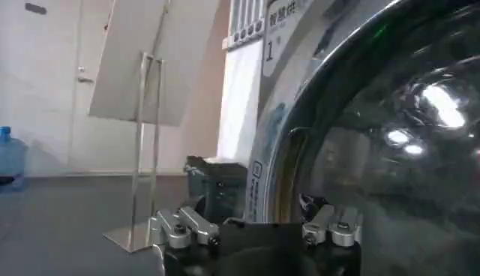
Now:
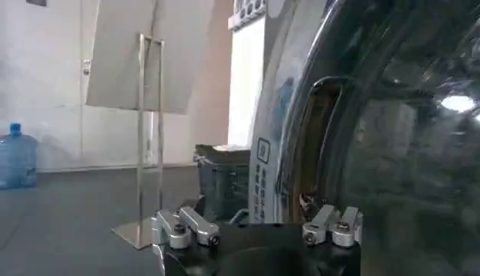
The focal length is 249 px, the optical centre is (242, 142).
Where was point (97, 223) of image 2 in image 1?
[89, 227]
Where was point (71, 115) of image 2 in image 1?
[63, 121]
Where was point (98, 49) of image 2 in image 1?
[104, 66]
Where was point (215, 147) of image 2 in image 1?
[205, 159]
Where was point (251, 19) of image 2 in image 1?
[244, 43]
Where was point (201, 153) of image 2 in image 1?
[192, 164]
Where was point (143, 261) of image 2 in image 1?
[136, 264]
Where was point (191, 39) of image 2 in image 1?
[189, 59]
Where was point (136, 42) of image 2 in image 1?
[138, 60]
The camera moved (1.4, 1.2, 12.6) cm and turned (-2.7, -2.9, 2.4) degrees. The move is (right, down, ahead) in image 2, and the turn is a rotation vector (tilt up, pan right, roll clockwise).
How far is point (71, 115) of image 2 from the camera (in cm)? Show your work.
Same point in image 1: (63, 121)
Lens distortion: small
Without the rotation = (63, 121) rotated by (2.7, 2.9, -2.4) degrees = (80, 117)
Shift in x = 80 - 71 = 9 px, too small to triangulate
Depth by eye ~ 292.4 cm
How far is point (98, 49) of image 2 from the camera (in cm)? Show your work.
Same point in image 1: (104, 66)
Lens distortion: small
Without the rotation = (104, 66) rotated by (2.7, 2.9, -2.4) degrees = (115, 61)
Shift in x = 115 - 98 = 17 px
Pixels from centre = 115 - 242 = -127 px
Depth = (focal length * move right - pixels from centre * move ahead) / shift = (249 * 1.4 - (-127) * 12.6) / 17 = (348.6 - (-1600.2)) / 17 = 1948.8 / 17 = 114.6 cm
